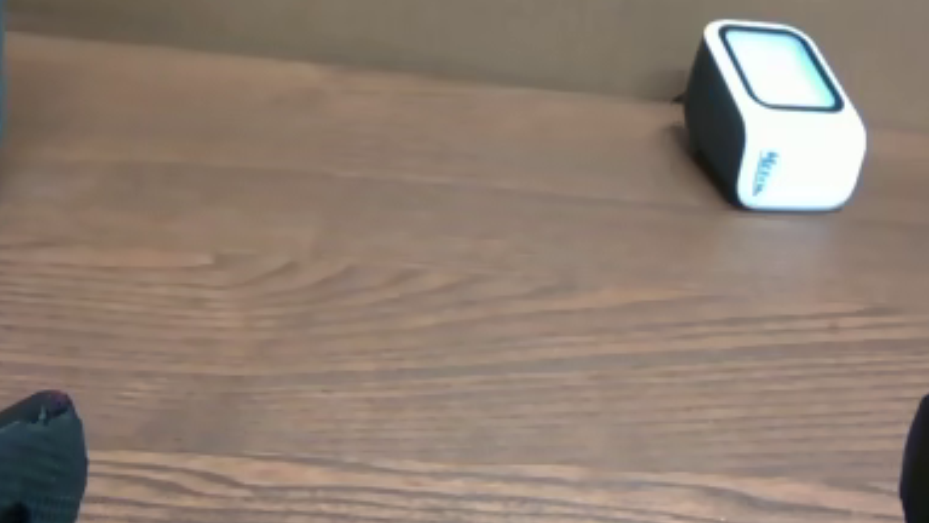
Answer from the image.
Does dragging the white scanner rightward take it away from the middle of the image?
yes
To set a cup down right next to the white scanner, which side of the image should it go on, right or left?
right
